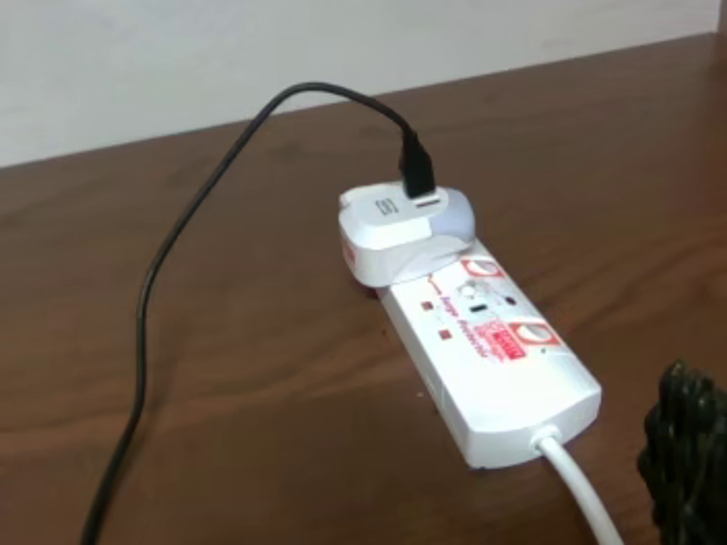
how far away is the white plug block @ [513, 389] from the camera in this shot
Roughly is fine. 28cm
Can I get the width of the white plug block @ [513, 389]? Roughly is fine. 6cm
